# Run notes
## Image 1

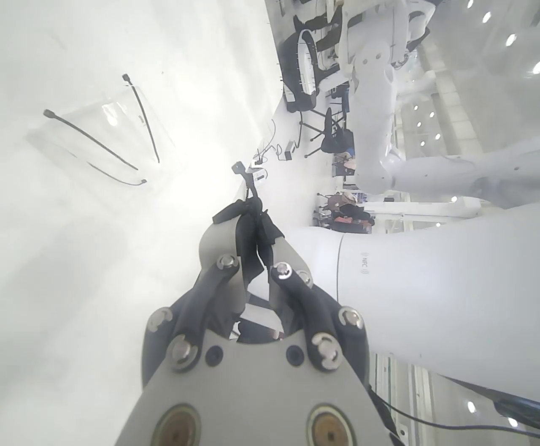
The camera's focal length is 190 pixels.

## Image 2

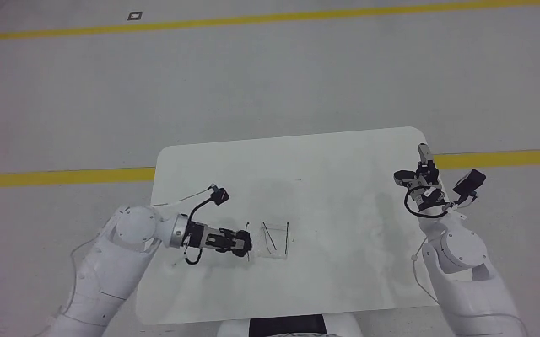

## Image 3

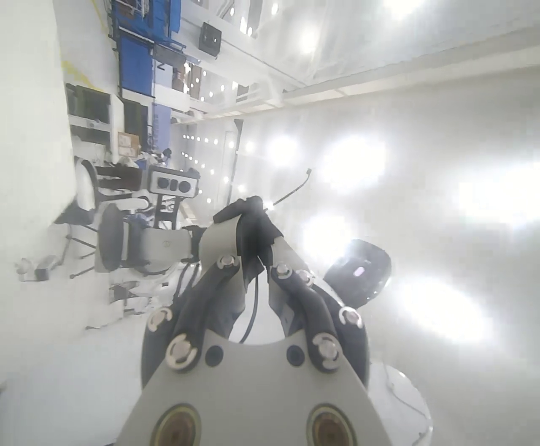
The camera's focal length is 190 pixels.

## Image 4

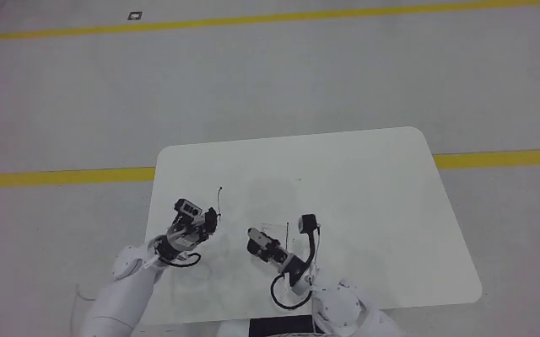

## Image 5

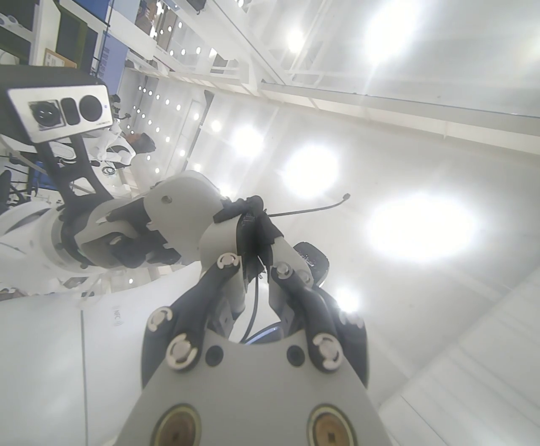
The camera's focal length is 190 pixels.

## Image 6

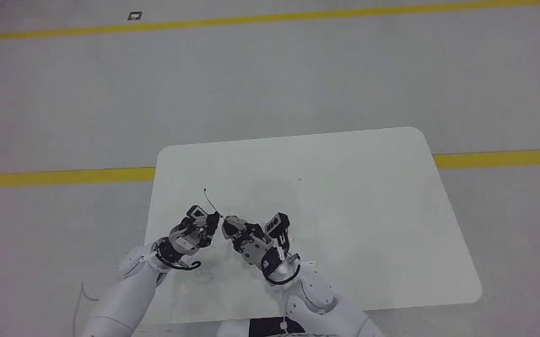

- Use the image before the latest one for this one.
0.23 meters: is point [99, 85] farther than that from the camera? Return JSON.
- {"value": false}
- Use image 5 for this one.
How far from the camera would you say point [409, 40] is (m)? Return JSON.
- {"value_m": 2.286}
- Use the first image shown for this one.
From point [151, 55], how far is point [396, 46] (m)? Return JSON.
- {"value_m": 0.371}
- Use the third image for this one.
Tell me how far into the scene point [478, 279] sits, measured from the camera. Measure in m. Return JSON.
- {"value_m": 1.543}
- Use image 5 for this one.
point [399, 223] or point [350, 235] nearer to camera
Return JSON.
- {"value": "point [399, 223]"}
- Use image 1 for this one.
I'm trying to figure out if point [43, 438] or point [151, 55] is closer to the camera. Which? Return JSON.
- {"value": "point [43, 438]"}
